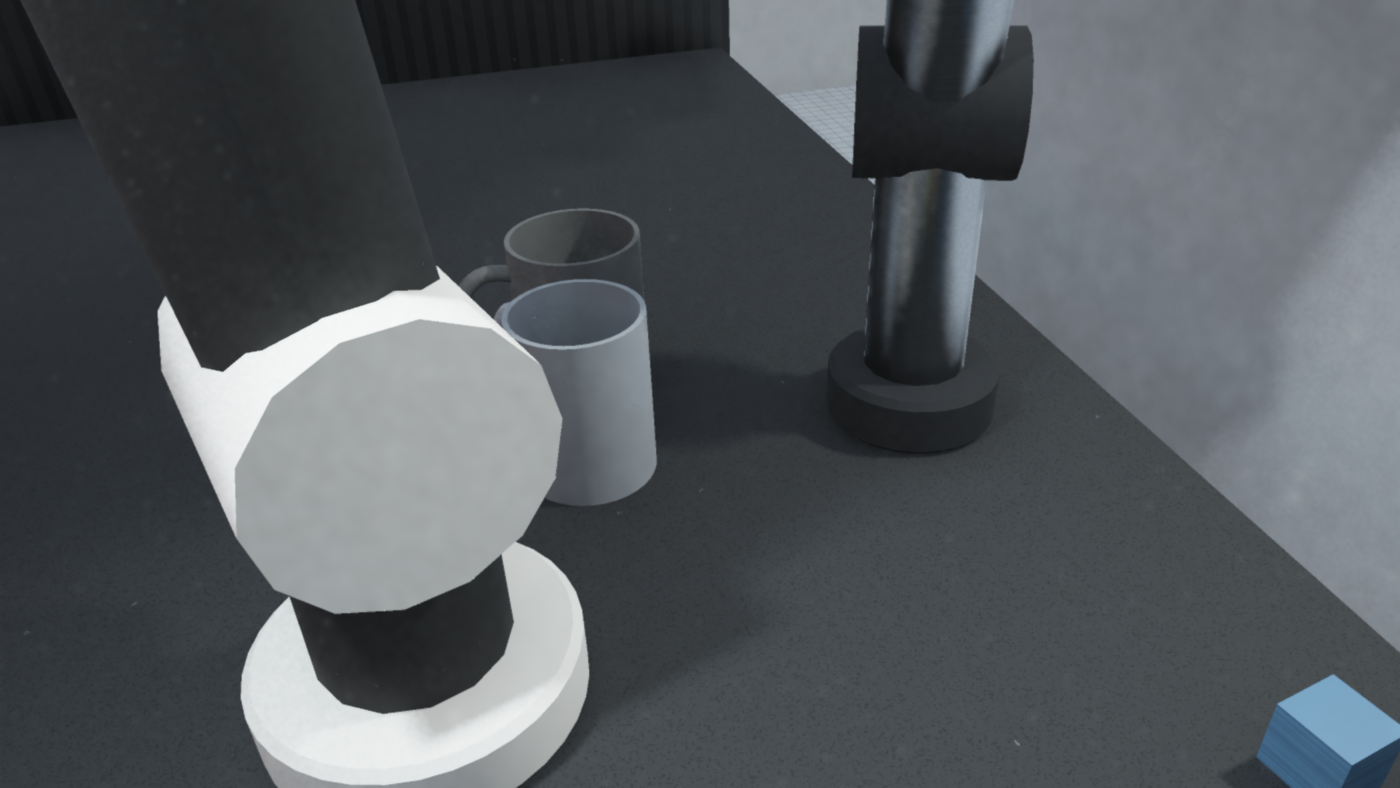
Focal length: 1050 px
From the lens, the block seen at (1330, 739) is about thirty-nine centimetres away.
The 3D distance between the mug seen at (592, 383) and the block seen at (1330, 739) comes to thirty-four centimetres.
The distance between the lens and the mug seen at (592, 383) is fifty-two centimetres.
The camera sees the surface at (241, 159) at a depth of twenty-eight centimetres.
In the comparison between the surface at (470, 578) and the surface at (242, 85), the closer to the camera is the surface at (242, 85).
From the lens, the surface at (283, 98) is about twenty-eight centimetres away.
